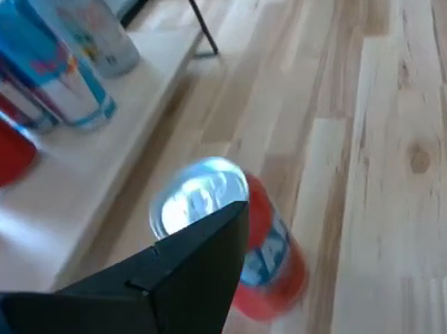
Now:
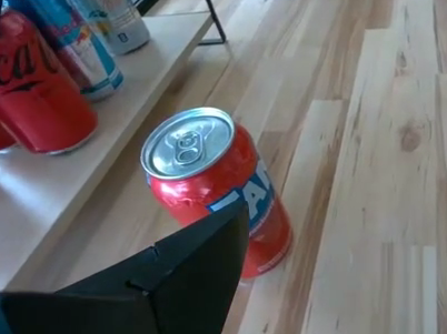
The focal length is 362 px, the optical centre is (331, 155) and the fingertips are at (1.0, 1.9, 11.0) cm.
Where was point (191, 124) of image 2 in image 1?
[200, 178]
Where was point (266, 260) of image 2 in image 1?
[284, 304]
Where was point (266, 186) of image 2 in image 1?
[282, 237]
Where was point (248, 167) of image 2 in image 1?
[264, 221]
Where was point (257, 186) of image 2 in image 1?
[274, 240]
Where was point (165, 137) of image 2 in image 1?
[174, 195]
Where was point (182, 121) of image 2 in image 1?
[192, 176]
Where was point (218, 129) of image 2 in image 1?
[230, 186]
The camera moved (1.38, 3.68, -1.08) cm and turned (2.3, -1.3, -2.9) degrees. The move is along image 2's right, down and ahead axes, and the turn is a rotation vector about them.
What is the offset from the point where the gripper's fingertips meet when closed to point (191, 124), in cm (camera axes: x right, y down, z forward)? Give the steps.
Same point in image 1: (200, 178)
Lens distortion: small
With the camera's turn undone = (200, 178) rotated by (-2.3, 1.3, 2.9) degrees = (207, 186)
Disparity in y = 186 - 124 = 62 px
Pixels from centre = 186 - 155 = 31 px
Depth = (focal length · move down - pixels from centre · move ahead) / disparity = (362 · 3.68 - 31 · (-1.08)) / 62 = (1332.16 - (-33.48)) / 62 = 1365.64 / 62 = 22.0 cm
Right of the camera = (x - centre x) · depth / focal length = (191 - 331) · 22.0 / 362 = -8.5 cm
Down from the camera = (y - centre y) · depth / focal length = (124 - 155) · 22.0 / 362 = -1.9 cm
Offset = (right, down, depth) - fingertips = (-8.5, -1.9, 22.0) - (1.0, 1.9, 11.0) = (-9.5, -3.8, 11.0) cm
Is that point where the fingertips would close? no
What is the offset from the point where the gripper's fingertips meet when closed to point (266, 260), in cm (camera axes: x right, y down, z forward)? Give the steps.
Same point in image 1: (284, 304)
Lens distortion: small
With the camera's turn undone = (284, 304) rotated by (-2.3, 1.3, 2.9) degrees = (284, 318)
Disparity in y = 318 - 260 = 58 px
Pixels from centre = 318 - 155 = 163 px
Depth = (focal length · move down - pixels from centre · move ahead) / disparity = (362 · 3.68 - 163 · (-1.08)) / 58 = (1332.16 - (-176.04)) / 58 = 1508.2 / 58 = 26.0 cm
Right of the camera = (x - centre x) · depth / focal length = (266 - 331) · 26.0 / 362 = -4.7 cm
Down from the camera = (y - centre y) · depth / focal length = (260 - 155) · 26.0 / 362 = 7.5 cm
Offset = (right, down, depth) - fingertips = (-4.7, 7.5, 26.0) - (1.0, 1.9, 11.0) = (-5.7, 5.6, 15.0) cm
Is that point where the fingertips would close? no
